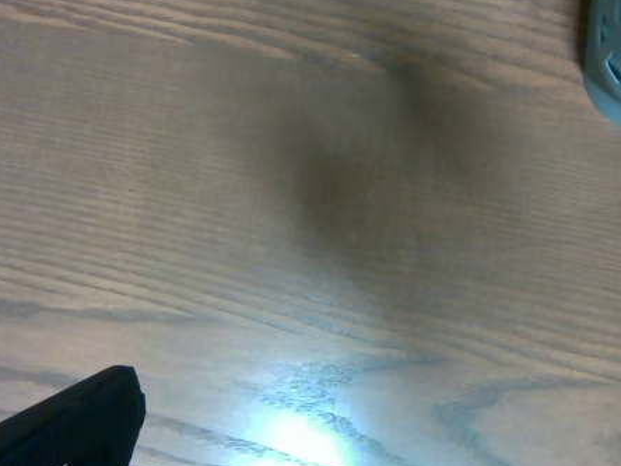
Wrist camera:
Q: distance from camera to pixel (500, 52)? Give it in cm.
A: 30.3 centimeters
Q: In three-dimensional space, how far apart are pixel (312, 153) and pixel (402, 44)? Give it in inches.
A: 3.9 inches
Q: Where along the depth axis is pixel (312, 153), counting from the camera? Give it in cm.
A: 30.6 centimeters
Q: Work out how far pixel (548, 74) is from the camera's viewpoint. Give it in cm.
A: 29.8 centimeters
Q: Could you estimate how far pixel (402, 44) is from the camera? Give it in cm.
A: 31.1 centimeters
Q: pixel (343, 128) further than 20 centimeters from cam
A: yep
